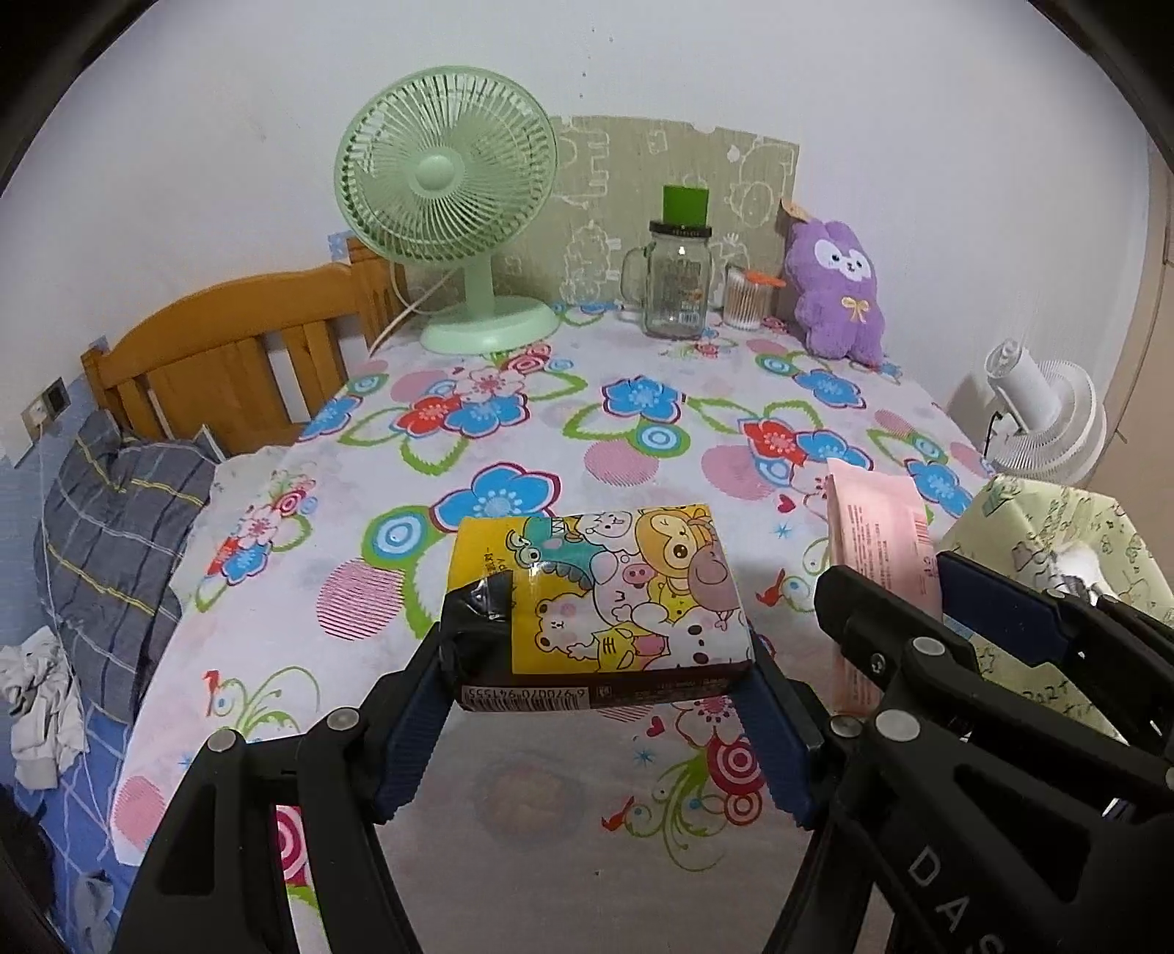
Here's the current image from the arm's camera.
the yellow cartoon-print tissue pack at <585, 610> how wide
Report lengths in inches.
about 1.9 in
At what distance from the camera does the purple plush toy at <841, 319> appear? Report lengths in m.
about 0.466 m
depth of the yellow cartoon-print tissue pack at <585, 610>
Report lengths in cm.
about 10.5 cm
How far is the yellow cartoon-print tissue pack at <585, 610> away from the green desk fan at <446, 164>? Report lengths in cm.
about 39.6 cm
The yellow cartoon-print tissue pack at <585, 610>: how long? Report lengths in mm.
about 73 mm
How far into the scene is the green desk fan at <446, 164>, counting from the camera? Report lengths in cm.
about 29.1 cm
